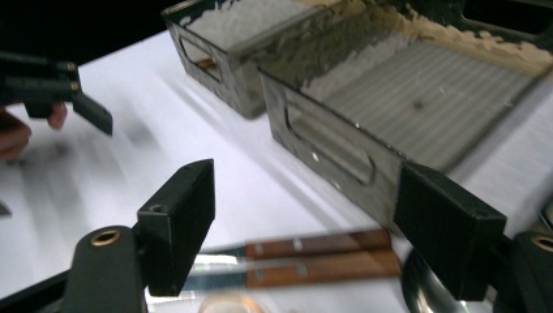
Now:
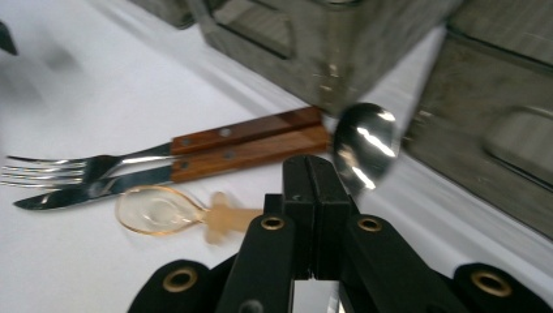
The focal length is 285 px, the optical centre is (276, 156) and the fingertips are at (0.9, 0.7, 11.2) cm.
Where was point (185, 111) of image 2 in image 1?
[255, 209]
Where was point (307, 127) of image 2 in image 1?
[376, 249]
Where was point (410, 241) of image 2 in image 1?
out of view
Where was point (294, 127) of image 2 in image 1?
[363, 247]
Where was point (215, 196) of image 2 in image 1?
[289, 312]
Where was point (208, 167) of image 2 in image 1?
[281, 279]
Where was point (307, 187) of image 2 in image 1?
out of view
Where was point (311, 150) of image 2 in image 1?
[380, 276]
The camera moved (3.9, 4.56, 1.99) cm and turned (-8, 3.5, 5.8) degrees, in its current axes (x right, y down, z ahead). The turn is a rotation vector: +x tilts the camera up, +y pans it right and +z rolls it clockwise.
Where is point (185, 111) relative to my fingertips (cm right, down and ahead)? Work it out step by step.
Same point in image 1: (255, 209)
Lens distortion: small
Corrected for the turn = (255, 209) rotated by (8, -3.5, -5.8) degrees = (241, 172)
Shift in y = 172 − 111 = 61 px
Pixels from centre = 172 − 156 = 16 px
Depth = (focal length × move down − pixels from centre × move ahead) ÷ shift = (285 × 4.56 − 16 × 1.99) ÷ 61 = (1299.6 − 31.84) ÷ 61 = 1267.76 ÷ 61 = 20.8 cm
Right of the camera = (x − centre x) × depth ÷ focal length = (185 − 276) × 20.8 ÷ 285 = -6.6 cm
Down from the camera = (y − centre y) × depth ÷ focal length = (111 − 156) × 20.8 ÷ 285 = -3.3 cm
From the fingertips = (right, down, depth) − fingertips = (-6.6, -3.3, 20.8) − (0.9, 0.7, 11.2) = (-7.5, -4.0, 9.6) cm
Between the fingers? no
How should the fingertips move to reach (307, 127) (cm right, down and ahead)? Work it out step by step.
Same point in image 1: (376, 249)
Lens distortion: small
Corrected for the turn = (376, 249) rotated by (8, -3.5, -5.8) degrees = (360, 196)
Shift in y = 196 − 127 = 69 px
Pixels from centre = 196 − 156 = 40 px
Depth = (focal length × move down − pixels from centre × move ahead) ÷ shift = (285 × 4.56 − 40 × 1.99) ÷ 69 = (1299.6 − 79.6) ÷ 69 = 1220 ÷ 69 = 17.7 cm
Right of the camera = (x − centre x) × depth ÷ focal length = (307 − 276) × 17.7 ÷ 285 = 1.9 cm
Down from the camera = (y − centre y) × depth ÷ focal length = (127 − 156) × 17.7 ÷ 285 = -1.8 cm
From the fingertips = (right, down, depth) − fingertips = (1.9, -1.8, 17.7) − (0.9, 0.7, 11.2) = (1.0, -2.5, 6.5) cm
Between the fingers? no
